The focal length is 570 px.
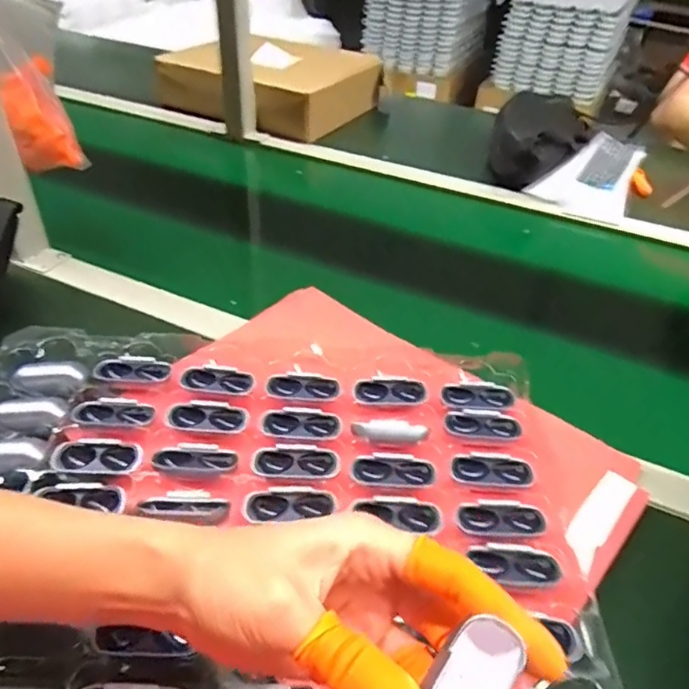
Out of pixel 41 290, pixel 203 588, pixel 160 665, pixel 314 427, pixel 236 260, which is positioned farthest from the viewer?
pixel 236 260

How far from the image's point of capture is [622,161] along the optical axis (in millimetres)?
943

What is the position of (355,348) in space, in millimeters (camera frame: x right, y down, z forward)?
(9, 4, 491)

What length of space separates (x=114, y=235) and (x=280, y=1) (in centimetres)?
128.8

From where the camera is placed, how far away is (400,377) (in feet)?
1.531

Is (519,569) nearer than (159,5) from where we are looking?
Yes

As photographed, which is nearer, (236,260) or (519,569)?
(519,569)

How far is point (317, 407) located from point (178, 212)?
0.543 metres

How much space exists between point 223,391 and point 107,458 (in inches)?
3.84

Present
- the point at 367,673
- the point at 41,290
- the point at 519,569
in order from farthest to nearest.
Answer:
1. the point at 41,290
2. the point at 519,569
3. the point at 367,673

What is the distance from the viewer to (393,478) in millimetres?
401

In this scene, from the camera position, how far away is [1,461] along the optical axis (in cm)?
39.8

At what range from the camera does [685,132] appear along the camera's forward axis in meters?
0.968

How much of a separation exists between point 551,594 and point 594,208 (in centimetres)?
63.3

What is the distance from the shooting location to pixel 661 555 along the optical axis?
432 mm

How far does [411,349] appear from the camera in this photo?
1.633 ft

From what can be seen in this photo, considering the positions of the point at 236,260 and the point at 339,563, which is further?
the point at 236,260

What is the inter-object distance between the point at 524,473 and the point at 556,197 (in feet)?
1.854

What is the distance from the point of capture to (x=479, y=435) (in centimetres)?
43.3

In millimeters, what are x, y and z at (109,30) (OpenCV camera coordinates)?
(-756, -1009, 1837)

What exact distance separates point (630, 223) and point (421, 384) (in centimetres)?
49.0

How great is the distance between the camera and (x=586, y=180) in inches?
35.01

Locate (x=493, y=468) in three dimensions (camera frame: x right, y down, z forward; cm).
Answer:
(10.7, 8.9, 41.0)
